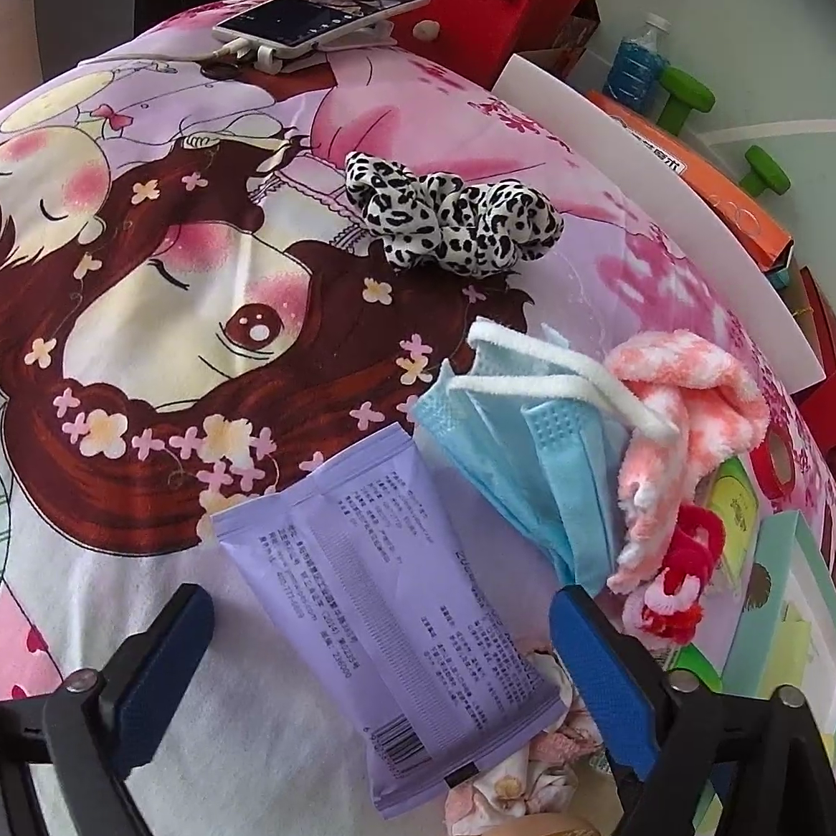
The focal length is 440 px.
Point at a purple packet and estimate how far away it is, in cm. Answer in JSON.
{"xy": [387, 620], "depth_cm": 10.4}
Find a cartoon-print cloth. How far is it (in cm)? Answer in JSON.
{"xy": [107, 348], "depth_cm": 12.3}
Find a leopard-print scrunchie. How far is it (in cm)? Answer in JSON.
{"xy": [452, 218], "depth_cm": 14.9}
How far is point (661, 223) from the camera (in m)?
0.27
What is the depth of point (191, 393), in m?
0.13
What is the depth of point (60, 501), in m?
0.11
